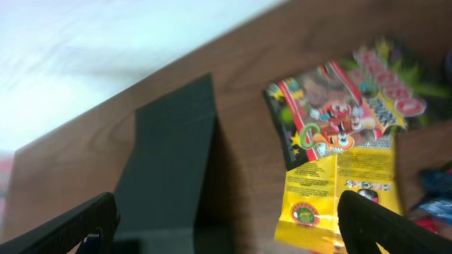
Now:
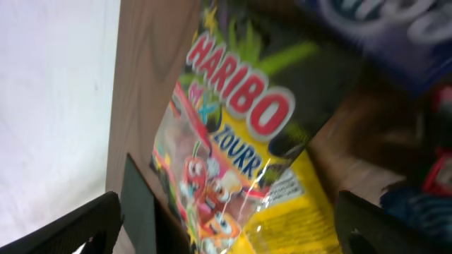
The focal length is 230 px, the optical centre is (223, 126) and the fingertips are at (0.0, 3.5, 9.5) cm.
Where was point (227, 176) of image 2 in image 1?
[367, 119]
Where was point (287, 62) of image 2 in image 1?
[432, 93]
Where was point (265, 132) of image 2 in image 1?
[404, 112]
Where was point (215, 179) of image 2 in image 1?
[356, 117]
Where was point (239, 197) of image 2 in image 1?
[362, 133]
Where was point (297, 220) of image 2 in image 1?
[379, 159]
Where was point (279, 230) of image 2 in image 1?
[363, 160]
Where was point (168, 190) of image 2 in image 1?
[280, 111]
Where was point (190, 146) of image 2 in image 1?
[338, 96]
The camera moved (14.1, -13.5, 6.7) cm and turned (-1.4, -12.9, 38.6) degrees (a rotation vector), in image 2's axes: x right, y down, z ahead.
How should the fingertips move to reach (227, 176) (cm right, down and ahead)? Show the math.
Same point in image 1: (367, 119)
Lens distortion: small
With the camera's turn undone = (367, 119) rotated by (1.4, 12.9, -38.6) degrees = (402, -12)
Parallax in y = -12 - 176 = -188 px
Pixels from centre = -12 - 126 = -138 px
Depth = (focal length * move down - pixels from centre * move ahead) / parallax = (230 * (-13.5) - (-138) * 6.7) / (-188) = (-3105 - (-924.6)) / (-188) = -2180.4 / (-188) = 11.6 cm
Right of the camera = (x - centre x) * depth / focal length = (227 - 223) * 11.6 / 230 = 0.2 cm
Down from the camera = (y - centre y) * depth / focal length = (176 - 126) * 11.6 / 230 = 2.5 cm
From the fingertips = (right, down, depth) - fingertips = (0.2, 2.5, 11.6) - (0.0, 3.5, 9.5) = (0.2, -1.0, 2.1) cm
Would closing now pinch that exact spot? no
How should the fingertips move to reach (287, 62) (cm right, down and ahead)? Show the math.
Same point in image 1: (432, 93)
Lens distortion: small
With the camera's turn undone = (432, 93) rotated by (1.4, 12.9, -38.6) degrees = (456, -98)
Parallax in x = 456 - 287 = 169 px
Pixels from centre = 456 - 223 = 233 px
Depth = (focal length * move right - pixels from centre * move ahead) / parallax = (230 * 14.1 - 233 * 6.7) / 169 = (3243 - 1561.1) / 169 = 1681.9 / 169 = 10.0 cm
Right of the camera = (x - centre x) * depth / focal length = (287 - 223) * 10.0 / 230 = 2.8 cm
Down from the camera = (y - centre y) * depth / focal length = (62 - 126) * 10.0 / 230 = -2.8 cm
From the fingertips = (right, down, depth) - fingertips = (2.8, -2.8, 10.0) - (0.0, 3.5, 9.5) = (2.8, -6.3, 0.5) cm
Would closing now pinch that exact spot? no
